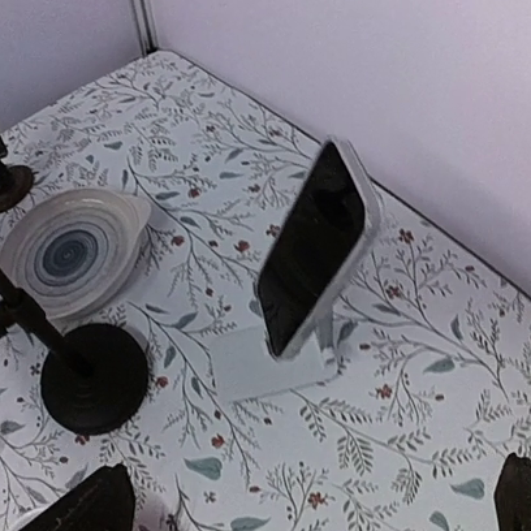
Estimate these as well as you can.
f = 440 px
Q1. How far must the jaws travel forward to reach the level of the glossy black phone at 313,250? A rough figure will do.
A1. Approx. 18 centimetres.

